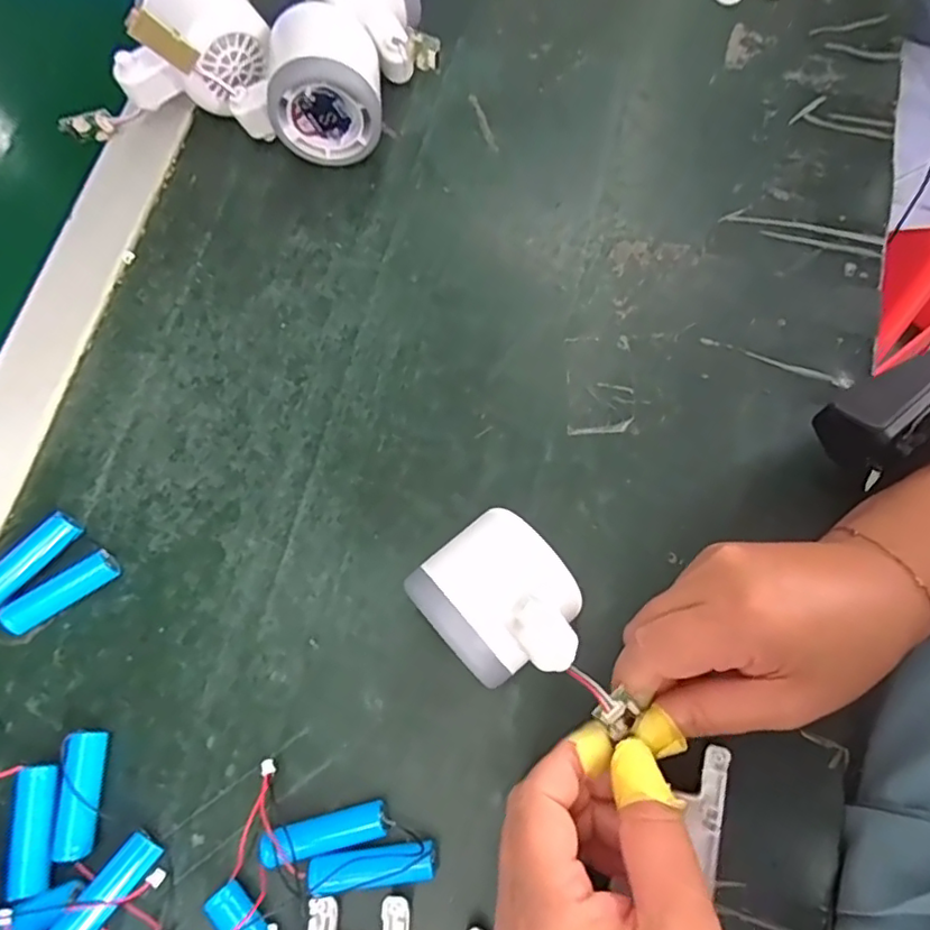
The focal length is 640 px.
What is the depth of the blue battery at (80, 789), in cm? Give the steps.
Endpoints: (87, 731), (69, 864)
Real size ≈ 5.7 cm
Apparent size = sqrt((87 - 69)^2 + (864 - 731)^2) = 134 px
Distance from the camera = focal length * real size / apparent size = 640 * 5.7 / 134 = 27.2 cm
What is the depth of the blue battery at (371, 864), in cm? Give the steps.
Endpoints: (305, 878), (437, 860)
Real size ≈ 5.4 cm
Apparent size = sqrt((437 - 305)^2 + (878 - 860)^2) = 133 px
Distance from the camera = focal length * real size / apparent size = 640 * 5.4 / 133 = 26.0 cm
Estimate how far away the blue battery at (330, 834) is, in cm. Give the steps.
Endpoints: (258, 853), (384, 817)
Real size ≈ 5.5 cm
Apparent size = sqrt((384 - 258)^2 + (853 - 817)^2) = 131 px
Distance from the camera = focal length * real size / apparent size = 640 * 5.5 / 131 = 26.9 cm
